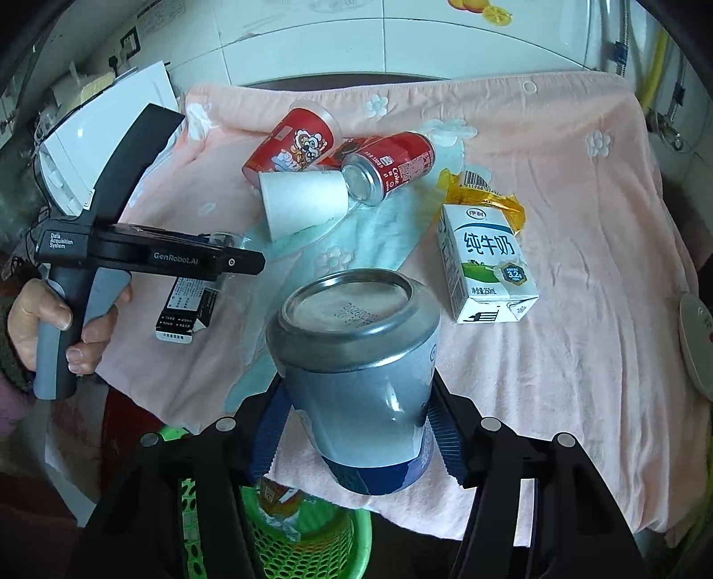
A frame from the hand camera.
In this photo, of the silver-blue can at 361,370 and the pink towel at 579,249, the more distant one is the pink towel.
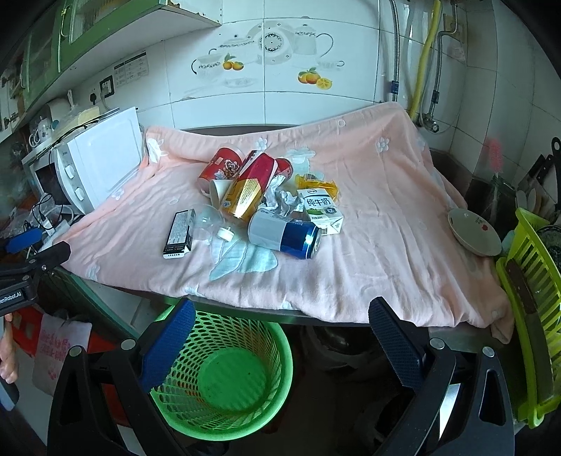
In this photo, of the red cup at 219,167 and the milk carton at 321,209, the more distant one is the red cup.
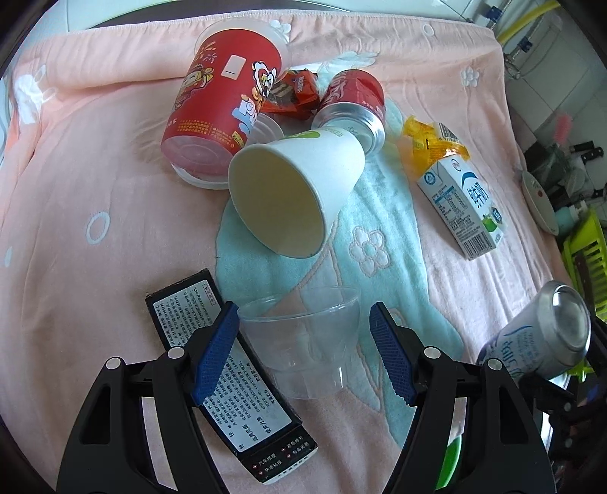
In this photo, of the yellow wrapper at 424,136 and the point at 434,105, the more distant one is the point at 434,105.
